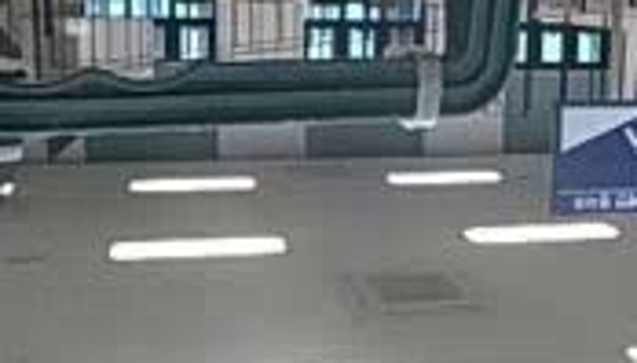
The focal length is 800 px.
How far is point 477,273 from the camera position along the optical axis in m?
5.08

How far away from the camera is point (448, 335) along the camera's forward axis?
422.2cm

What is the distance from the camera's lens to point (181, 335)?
14.149 ft

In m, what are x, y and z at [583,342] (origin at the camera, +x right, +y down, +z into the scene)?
(1.353, 0.817, 4.076)

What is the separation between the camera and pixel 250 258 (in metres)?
5.51

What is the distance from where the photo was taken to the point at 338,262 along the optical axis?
17.598 feet

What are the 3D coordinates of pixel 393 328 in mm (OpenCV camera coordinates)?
(408, 783, 4346)

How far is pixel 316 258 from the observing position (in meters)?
5.48

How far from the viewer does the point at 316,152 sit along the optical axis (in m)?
8.66

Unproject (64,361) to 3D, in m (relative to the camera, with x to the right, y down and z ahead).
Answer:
(-1.263, 0.889, 4.070)

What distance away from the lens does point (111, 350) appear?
13.696 feet

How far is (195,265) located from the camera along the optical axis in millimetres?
5373
